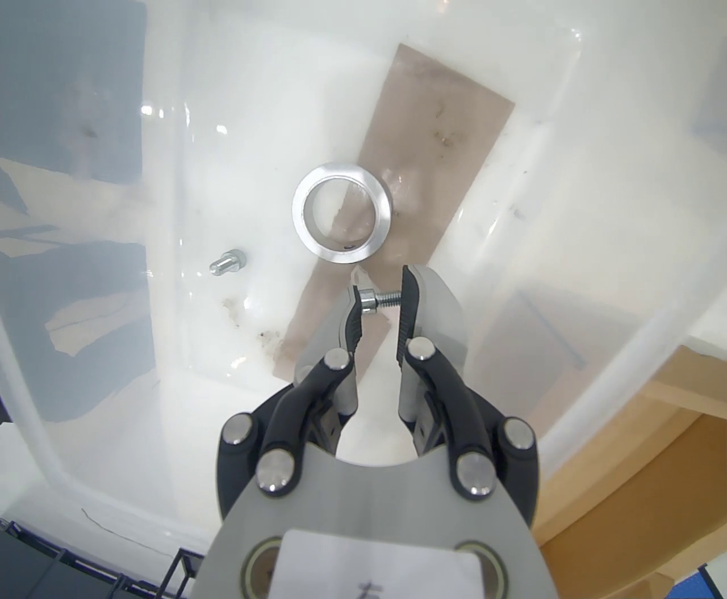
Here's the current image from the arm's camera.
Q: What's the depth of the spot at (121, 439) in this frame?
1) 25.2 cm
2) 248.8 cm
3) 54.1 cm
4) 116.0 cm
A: 1)
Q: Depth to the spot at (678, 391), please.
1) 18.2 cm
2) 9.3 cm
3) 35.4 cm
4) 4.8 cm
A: 1)
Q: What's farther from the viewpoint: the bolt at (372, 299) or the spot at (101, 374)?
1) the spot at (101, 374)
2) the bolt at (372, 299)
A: 1)
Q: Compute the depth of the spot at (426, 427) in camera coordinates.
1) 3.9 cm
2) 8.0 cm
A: 2)
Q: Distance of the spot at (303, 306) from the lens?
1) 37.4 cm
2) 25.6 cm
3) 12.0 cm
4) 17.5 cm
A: 4)
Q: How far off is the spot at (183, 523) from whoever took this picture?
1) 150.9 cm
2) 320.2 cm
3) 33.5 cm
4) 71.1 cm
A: 3)
